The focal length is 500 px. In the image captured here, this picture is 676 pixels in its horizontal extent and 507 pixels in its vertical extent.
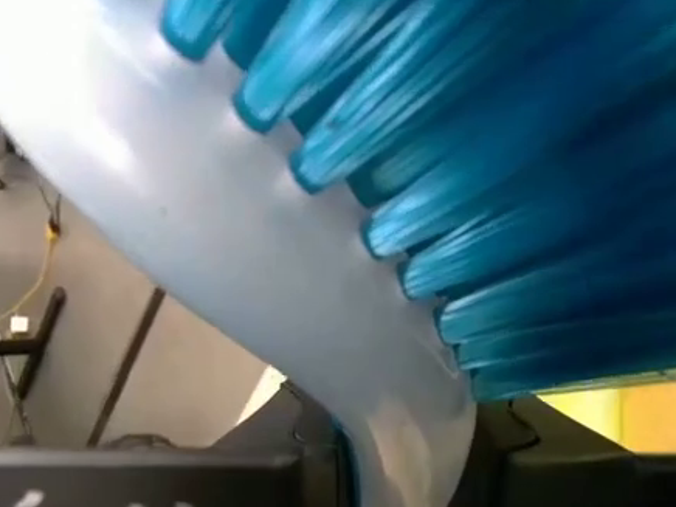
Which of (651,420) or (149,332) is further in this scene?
(149,332)

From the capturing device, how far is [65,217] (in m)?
2.574

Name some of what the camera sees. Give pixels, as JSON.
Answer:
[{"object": "blue dish brush", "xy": [500, 182]}]

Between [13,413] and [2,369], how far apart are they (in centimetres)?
29.9

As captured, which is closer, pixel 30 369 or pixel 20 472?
pixel 20 472

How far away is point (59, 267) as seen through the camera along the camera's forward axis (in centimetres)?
258.0

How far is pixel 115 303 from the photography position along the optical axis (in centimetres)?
216.5

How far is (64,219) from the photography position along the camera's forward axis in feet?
8.490

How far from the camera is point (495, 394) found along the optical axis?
0.069 metres

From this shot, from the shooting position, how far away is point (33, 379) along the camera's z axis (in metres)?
2.725

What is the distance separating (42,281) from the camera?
8.904ft

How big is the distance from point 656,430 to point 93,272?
97.98 inches

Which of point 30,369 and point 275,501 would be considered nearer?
point 275,501

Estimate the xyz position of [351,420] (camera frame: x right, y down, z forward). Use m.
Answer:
(0.002, 0.021, 0.062)

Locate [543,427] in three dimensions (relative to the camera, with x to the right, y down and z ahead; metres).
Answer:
(0.026, 0.022, 0.063)

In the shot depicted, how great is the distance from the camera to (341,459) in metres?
0.058

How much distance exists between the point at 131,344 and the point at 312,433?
2176mm
